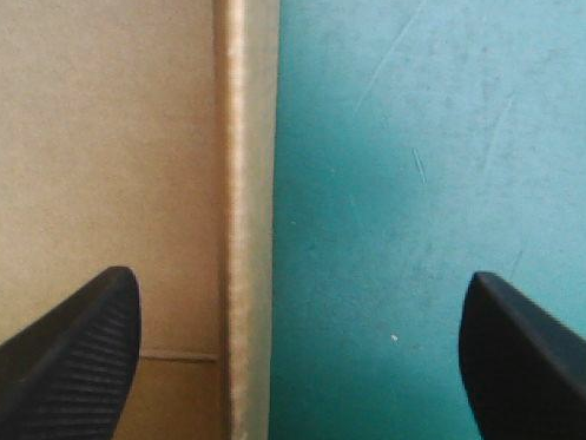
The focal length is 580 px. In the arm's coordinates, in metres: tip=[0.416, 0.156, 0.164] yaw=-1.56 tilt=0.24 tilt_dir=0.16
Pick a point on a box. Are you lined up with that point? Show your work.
Box: at (98, 52)
Where the gripper would land: (306, 223)
Gap right in the image ≈ -0.069 m
Gap up in the image ≈ 0.057 m
Image right, in the arm's axes = (cos(yaw), sin(yaw)) = (cos(-1.56), sin(-1.56)) = (0.011, -1.000)
Image up, in the arm's axes = (-sin(yaw), cos(yaw)) = (1.000, 0.011)
Move = gap right × image right + gap up × image up = -0.069 × (0.011, -1.000) + 0.057 × (1.000, 0.011) = (0.056, 0.070) m
Target = tip + move = (0.416, 0.156) + (0.056, 0.070) = (0.472, 0.226) m
Length of the move = √(0.056² + 0.070²) = 0.090 m
Lined up (within 0.02 m)? 0.090 ≥ 0.02, so no
